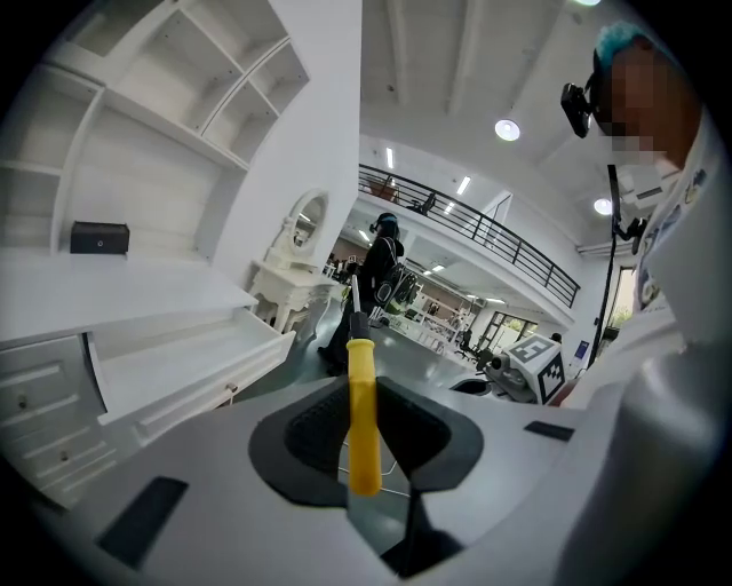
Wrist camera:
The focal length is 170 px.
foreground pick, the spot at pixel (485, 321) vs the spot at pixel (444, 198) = The spot at pixel (444, 198)
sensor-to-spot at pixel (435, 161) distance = 4.03 m
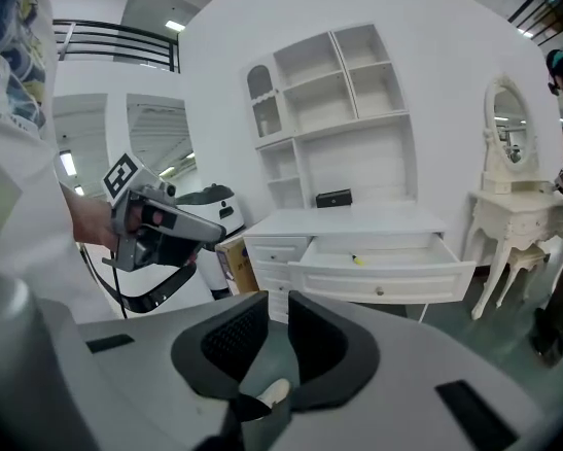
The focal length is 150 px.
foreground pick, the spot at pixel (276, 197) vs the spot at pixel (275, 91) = The spot at pixel (275, 91)
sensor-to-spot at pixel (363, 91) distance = 0.78 m
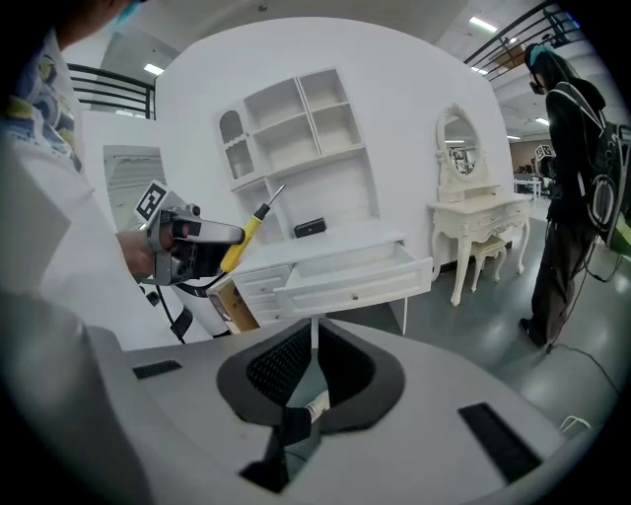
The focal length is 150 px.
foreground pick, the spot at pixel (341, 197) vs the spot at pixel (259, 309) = The spot at pixel (259, 309)
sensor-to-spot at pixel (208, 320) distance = 0.96 m
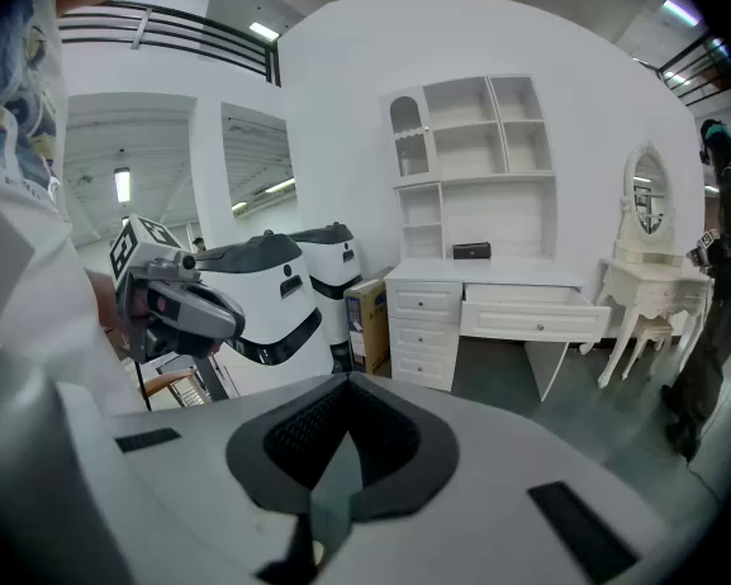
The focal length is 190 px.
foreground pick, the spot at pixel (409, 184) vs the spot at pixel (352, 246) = The spot at pixel (409, 184)
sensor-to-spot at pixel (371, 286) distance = 1.16 m
